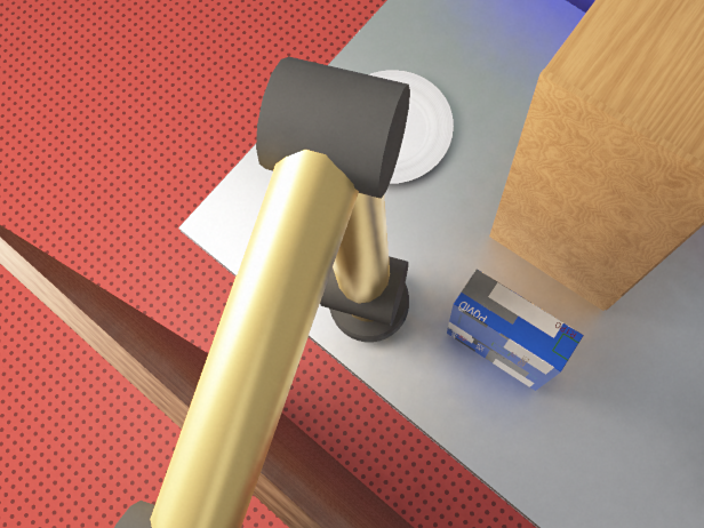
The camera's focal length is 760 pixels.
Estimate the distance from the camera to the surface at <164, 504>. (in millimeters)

610 millimetres

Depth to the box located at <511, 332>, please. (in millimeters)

978 millimetres

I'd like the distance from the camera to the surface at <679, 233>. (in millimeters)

830 millimetres

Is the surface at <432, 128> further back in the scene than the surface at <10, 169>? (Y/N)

N

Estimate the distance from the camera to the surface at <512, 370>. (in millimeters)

1134 millimetres

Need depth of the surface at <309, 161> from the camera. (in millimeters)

607 millimetres

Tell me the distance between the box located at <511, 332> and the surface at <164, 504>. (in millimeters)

525 millimetres

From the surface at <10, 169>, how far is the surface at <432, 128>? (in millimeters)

1530 millimetres

